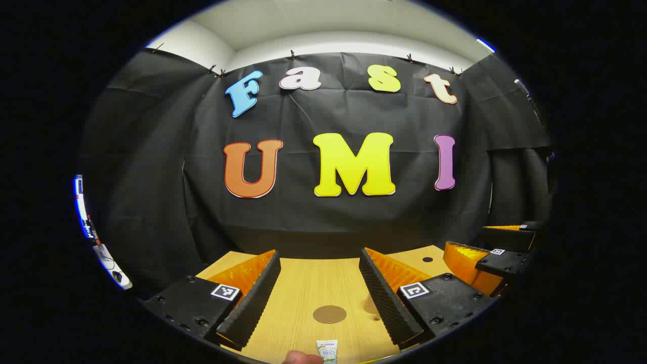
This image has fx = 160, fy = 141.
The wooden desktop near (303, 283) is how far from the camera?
445 mm

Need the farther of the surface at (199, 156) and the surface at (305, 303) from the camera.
The surface at (199, 156)

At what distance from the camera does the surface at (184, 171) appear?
586 mm

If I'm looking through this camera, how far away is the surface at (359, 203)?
640 mm

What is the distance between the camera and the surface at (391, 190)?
635 mm

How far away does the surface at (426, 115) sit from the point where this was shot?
612 mm

